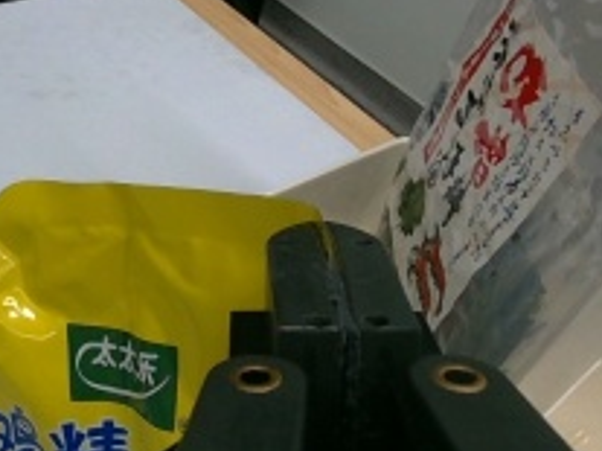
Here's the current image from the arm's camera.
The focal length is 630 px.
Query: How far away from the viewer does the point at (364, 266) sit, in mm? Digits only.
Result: 99
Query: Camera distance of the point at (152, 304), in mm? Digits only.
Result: 128
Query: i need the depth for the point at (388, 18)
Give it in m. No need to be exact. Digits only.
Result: 1.60
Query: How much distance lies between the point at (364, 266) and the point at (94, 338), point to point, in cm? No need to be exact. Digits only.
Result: 6
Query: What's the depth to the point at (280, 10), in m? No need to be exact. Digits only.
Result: 1.84
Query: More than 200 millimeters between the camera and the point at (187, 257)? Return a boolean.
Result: false
